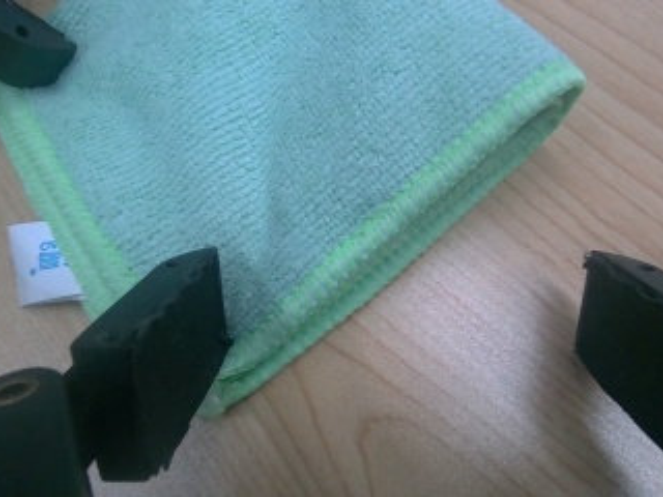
(1) what is distance of the cloth at x=286, y=135 to the camera
Solution: 10.6 centimeters.
(2) which of point x=431, y=102 and point x=637, y=23 does the camera see from farther away
Solution: Point x=637, y=23.
(3) camera to the small white tag at x=42, y=264 distance pls
Solution: 11.8 centimeters.
(4) Given point x=431, y=73 and point x=185, y=295, return the one closer to the camera.
Solution: Point x=185, y=295.
(5) Based on this photo, what's the distance between the small white tag at x=42, y=264 and point x=185, y=295?
Solution: 6.7 centimeters.
(6) distance from the cloth at x=286, y=135 to point x=651, y=466?
Solution: 10.7 centimeters.
(7) Pick the farther one: point x=197, y=63 or point x=651, y=466.
Solution: Point x=197, y=63.
(8) How far is it from point x=197, y=63 over to point x=431, y=73?
Solution: 6.0 centimeters.
